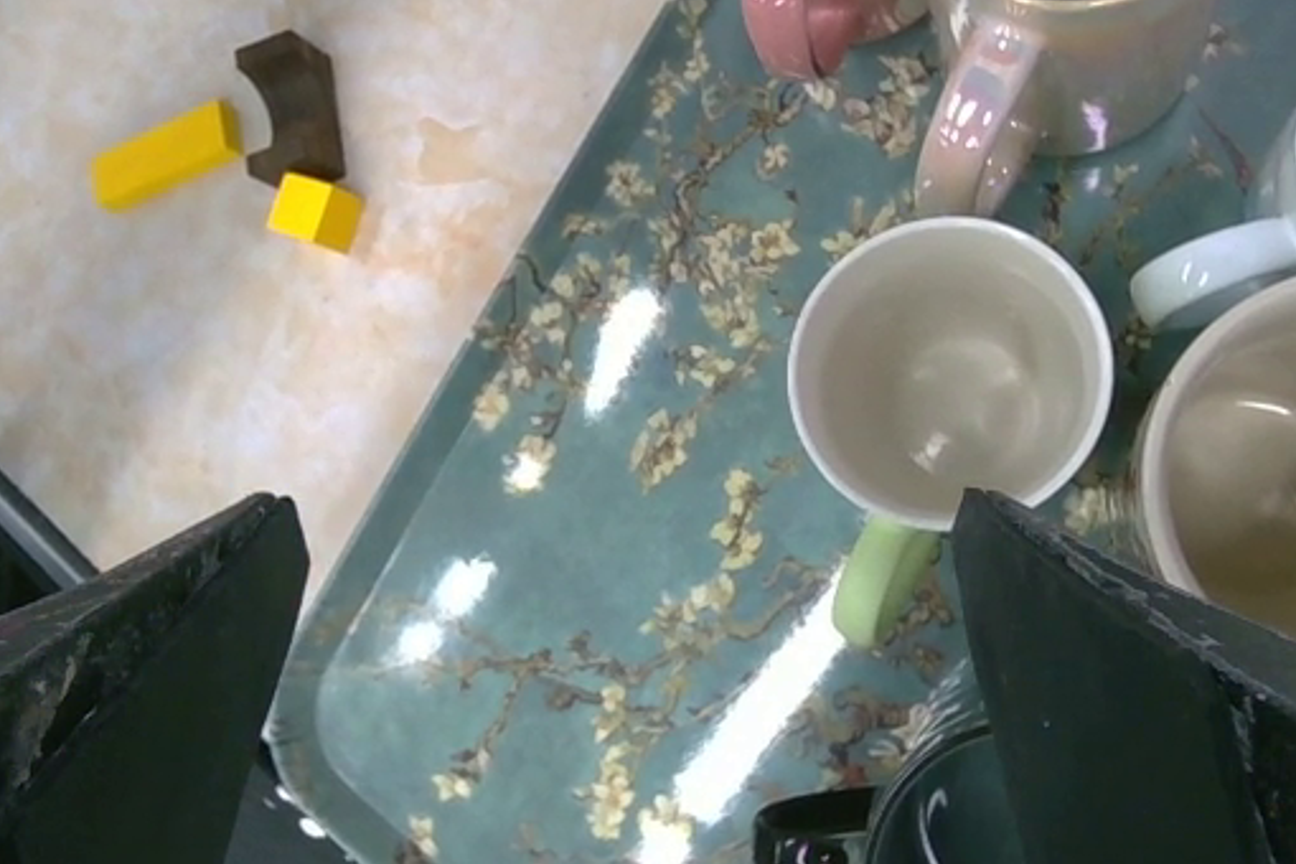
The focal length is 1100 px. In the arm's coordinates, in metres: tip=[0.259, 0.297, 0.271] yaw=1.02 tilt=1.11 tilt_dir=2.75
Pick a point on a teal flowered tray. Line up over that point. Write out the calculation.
Teal flowered tray: at (570, 684)
Where the gripper would land: (858, 572)
Gap right in the picture ≈ -0.108 m
Gap up in the picture ≈ -0.040 m
Picture right, in the arm's axes = (cos(yaw), sin(yaw)) = (cos(1.02), sin(1.02)) = (0.523, 0.852)
Picture up, in the arm's axes = (-sin(yaw), cos(yaw)) = (-0.852, 0.523)
Move = gap right · picture right + gap up · picture up = -0.108 · (0.523, 0.852) + (-0.040) · (-0.852, 0.523) = (-0.022, -0.113) m
Target = tip + move = (0.259, 0.297) + (-0.022, -0.113) = (0.237, 0.184) m
Length of the move = √((-0.022)² + (-0.113)²) = 0.115 m
Lined up already (within 0.02 m)? 0.115 ≥ 0.02, so no
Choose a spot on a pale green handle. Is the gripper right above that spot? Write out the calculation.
Pale green handle: at (890, 557)
Where the gripper would land: (858, 572)
Gap right in the picture ≈ 0.019 m
Gap up in the picture ≈ 0.001 m
Picture right, in the arm's axes = (cos(yaw), sin(yaw)) = (cos(1.02), sin(1.02)) = (0.523, 0.852)
Picture up, in the arm's axes = (-sin(yaw), cos(yaw)) = (-0.852, 0.523)
Move = gap right · picture right + gap up · picture up = 0.019 · (0.523, 0.852) + 0.001 · (-0.852, 0.523) = (0.009, 0.017) m
Target = tip + move = (0.259, 0.297) + (0.009, 0.017) = (0.268, 0.314) m
Length of the move = √(0.009² + 0.017²) = 0.019 m
Lined up (within 0.02 m)? 0.019 < 0.02, so yes
